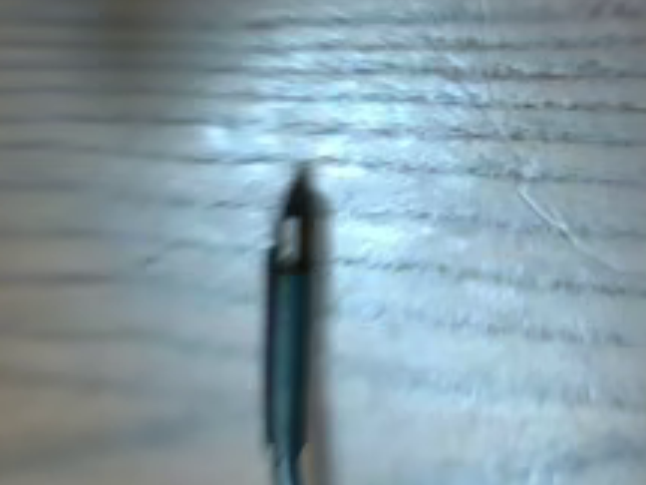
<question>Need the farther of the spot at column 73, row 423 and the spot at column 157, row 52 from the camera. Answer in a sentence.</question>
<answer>In terms of distance to the camera, between the spot at column 73, row 423 and the spot at column 157, row 52 the larger belongs to the spot at column 73, row 423.</answer>
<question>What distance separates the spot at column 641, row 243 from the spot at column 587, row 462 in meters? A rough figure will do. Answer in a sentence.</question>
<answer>Measured in 3D, the distance from the spot at column 641, row 243 to the spot at column 587, row 462 is 0.04 metres.</answer>
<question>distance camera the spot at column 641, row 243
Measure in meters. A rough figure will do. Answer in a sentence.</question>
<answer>Along the camera's viewing axis, the spot at column 641, row 243 is 0.13 metres out.</answer>
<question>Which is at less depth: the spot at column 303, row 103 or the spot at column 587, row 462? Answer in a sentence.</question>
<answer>From the camera's viewpoint, the closer of the spot at column 303, row 103 and the spot at column 587, row 462 is the spot at column 303, row 103.</answer>
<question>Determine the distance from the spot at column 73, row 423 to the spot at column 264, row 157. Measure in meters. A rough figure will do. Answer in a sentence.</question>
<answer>The distance separating the spot at column 73, row 423 and the spot at column 264, row 157 is roughly 0.06 metres.</answer>
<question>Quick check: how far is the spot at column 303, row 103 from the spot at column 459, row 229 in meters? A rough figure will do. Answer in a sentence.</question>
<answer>The Euclidean distance from the spot at column 303, row 103 to the spot at column 459, row 229 measures 0.03 metres.</answer>
